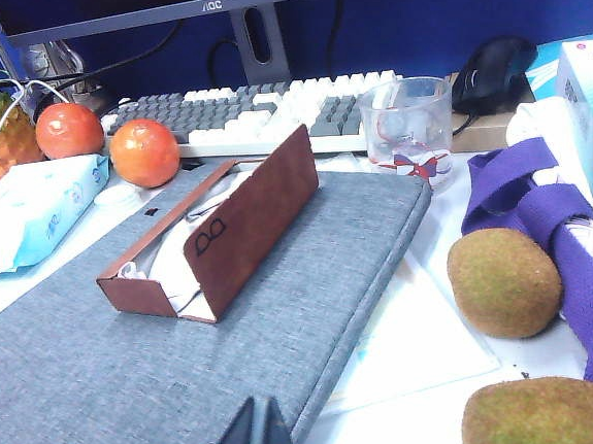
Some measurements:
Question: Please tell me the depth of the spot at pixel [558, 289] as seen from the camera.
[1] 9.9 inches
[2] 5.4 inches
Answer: 1

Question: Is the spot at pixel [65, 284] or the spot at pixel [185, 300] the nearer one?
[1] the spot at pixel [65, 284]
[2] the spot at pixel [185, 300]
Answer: 2

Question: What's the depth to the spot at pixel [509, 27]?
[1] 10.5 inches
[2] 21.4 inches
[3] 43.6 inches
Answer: 2

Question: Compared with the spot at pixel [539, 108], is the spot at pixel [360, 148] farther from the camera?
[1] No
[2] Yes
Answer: 2

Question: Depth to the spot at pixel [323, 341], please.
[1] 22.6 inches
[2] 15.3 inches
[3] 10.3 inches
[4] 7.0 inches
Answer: 3

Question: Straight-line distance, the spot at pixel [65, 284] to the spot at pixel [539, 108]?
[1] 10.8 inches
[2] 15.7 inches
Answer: 2

